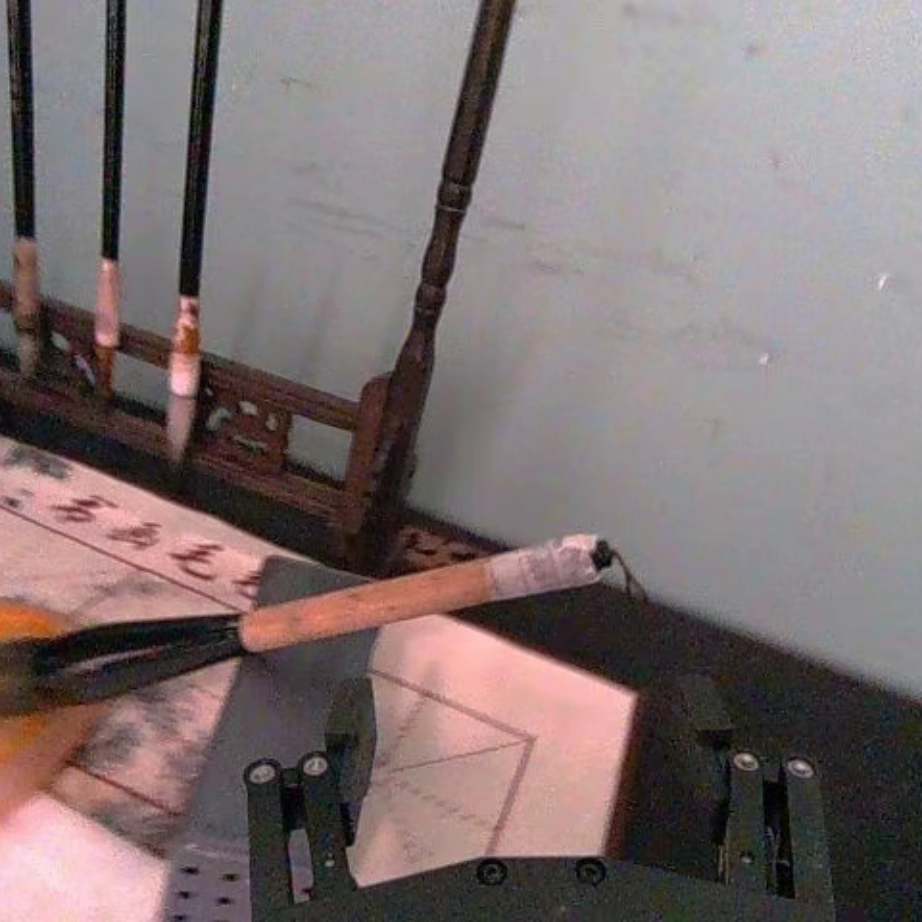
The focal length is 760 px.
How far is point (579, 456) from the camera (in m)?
0.435
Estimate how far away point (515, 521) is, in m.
0.464
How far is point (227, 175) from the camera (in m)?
0.435
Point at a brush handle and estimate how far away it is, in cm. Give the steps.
Location: (569, 561)
Edges: (240, 638), (607, 554)
Size in pixels = √((607 - 240)² + (638 - 554)²) = 376 px
Physical size ≈ 11.6 cm
Depth = focal length × physical size / size in pixels = 760 × 11.6 / 376 = 23.4 cm
